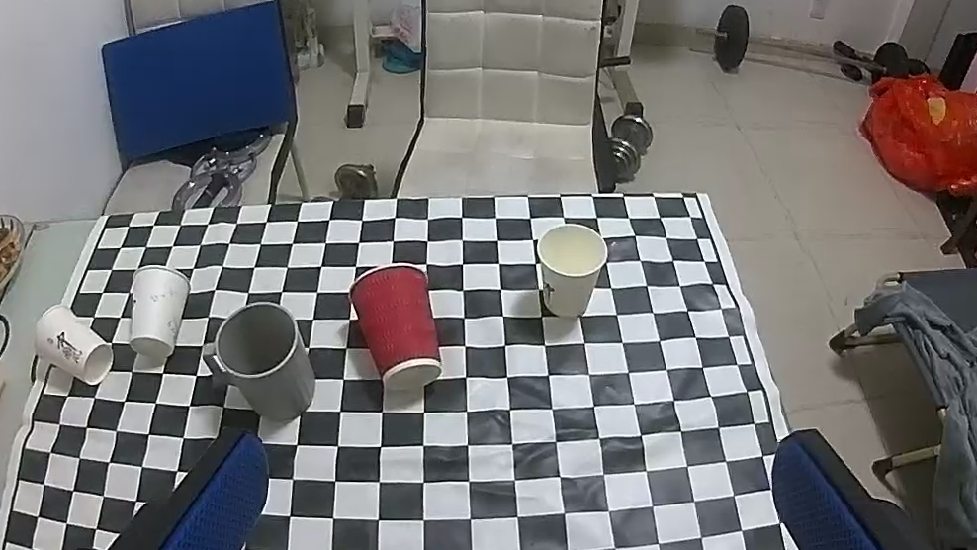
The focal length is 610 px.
Input: If you cut the photo vertically between the white printed cup seen at (73, 346) and the cream cup seen at (569, 270), would the cream cup seen at (569, 270) be on the right-hand piece?
Output: Yes
Input: Counting sideways only, which of the white printed cup seen at (73, 346) or the cream cup seen at (569, 270) sits farther from the right side of the frame?
Output: The white printed cup
